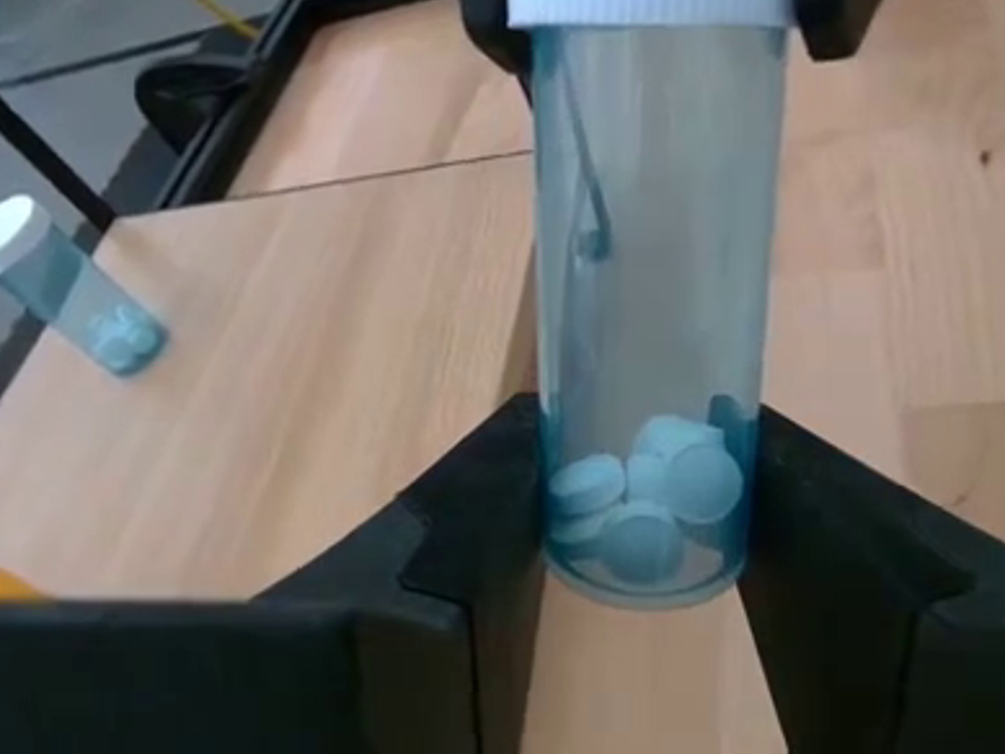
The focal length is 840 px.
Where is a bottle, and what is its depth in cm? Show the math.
Pixel: (16, 251)
Edges: (37, 316), (91, 261)
Size in pixels = sqrt((91 - 37)**2 + (316 - 261)**2) = 77 px
Real size ~ 2.3 cm
Distance = focal length * real size / size in pixels = 840 * 2.3 / 77 = 25.1 cm
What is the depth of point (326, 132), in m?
0.417
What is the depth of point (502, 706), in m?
0.073
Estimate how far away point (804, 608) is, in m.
0.079
